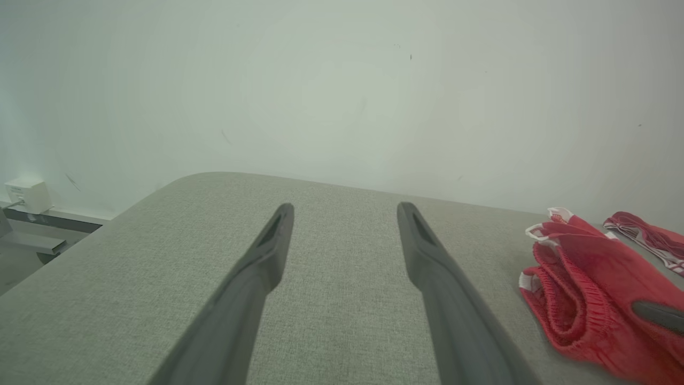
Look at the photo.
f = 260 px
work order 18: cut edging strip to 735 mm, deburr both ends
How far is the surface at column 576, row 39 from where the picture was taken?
~51.2 cm
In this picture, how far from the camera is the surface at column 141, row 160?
~65.6 cm
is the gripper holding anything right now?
no, it's empty
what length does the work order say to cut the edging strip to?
it says to cut the edging strip to 735 mm.
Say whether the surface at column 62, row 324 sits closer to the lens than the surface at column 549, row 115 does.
yes
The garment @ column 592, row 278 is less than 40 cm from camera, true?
yes
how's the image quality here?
a bit hazy and soft
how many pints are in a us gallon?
8 pints
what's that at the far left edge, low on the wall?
a small white box, maybe an outlet
